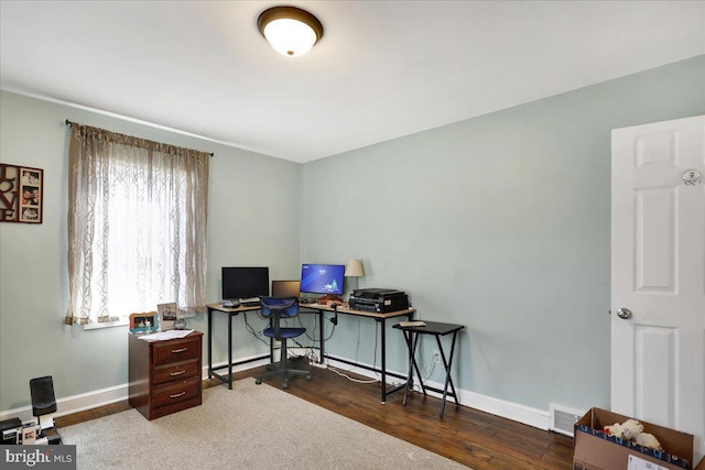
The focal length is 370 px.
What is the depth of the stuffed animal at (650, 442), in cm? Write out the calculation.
Edge pixels: (634, 440), (662, 447)
Real size ≈ 15.7 cm
Size in pixels = √((662 - 634)² + (447 - 440)²) = 29 px
Depth = focal length · real size / size in pixels = 370 · 15.7 / 29 = 200.3 cm
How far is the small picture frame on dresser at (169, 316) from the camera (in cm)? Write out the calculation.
Edge pixels: (168, 302), (168, 330)
Real size ≈ 24.9 cm
Size in pixels = 330 - 302 = 28 px
Depth = focal length · real size / size in pixels = 370 · 24.9 / 28 = 329.0 cm
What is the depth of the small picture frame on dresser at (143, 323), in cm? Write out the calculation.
Edge pixels: (128, 323), (158, 323)
Real size ≈ 26.4 cm
Size in pixels = 158 - 128 = 30 px
Depth = focal length · real size / size in pixels = 370 · 26.4 / 30 = 325.6 cm
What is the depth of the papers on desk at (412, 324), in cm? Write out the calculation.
Edge pixels: (398, 324), (425, 323)
Real size ≈ 24.4 cm
Size in pixels = √((425 - 398)² + (324 - 323)²) = 27 px
Depth = focal length · real size / size in pixels = 370 · 24.4 / 27 = 334.4 cm
